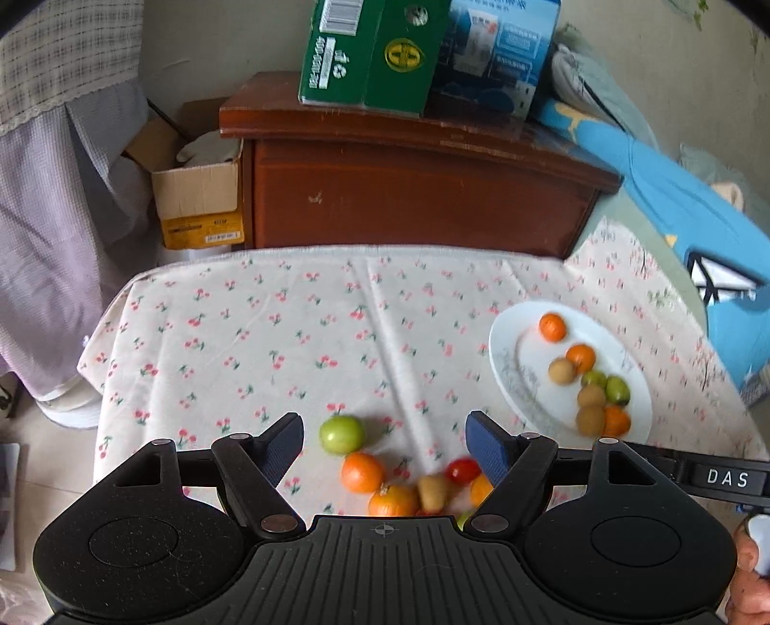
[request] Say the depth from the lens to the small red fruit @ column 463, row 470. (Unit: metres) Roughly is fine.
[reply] The estimated depth of the small red fruit @ column 463, row 470 from the camera is 0.23m.
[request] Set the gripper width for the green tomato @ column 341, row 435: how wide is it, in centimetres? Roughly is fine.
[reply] The real-world width of the green tomato @ column 341, row 435 is close to 3cm.
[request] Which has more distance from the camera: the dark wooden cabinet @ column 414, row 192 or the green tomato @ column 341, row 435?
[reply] When the green tomato @ column 341, row 435 and the dark wooden cabinet @ column 414, row 192 are compared by camera distance, the farther is the dark wooden cabinet.
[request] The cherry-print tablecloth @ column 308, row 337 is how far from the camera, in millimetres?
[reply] Along the camera's viewing axis, the cherry-print tablecloth @ column 308, row 337 is 309mm out.
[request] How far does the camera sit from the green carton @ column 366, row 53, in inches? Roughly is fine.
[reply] The green carton @ column 366, row 53 has a depth from the camera of 9in.
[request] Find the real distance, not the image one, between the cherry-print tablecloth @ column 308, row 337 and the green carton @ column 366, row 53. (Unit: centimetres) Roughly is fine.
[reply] The actual distance between the cherry-print tablecloth @ column 308, row 337 and the green carton @ column 366, row 53 is close to 26cm.
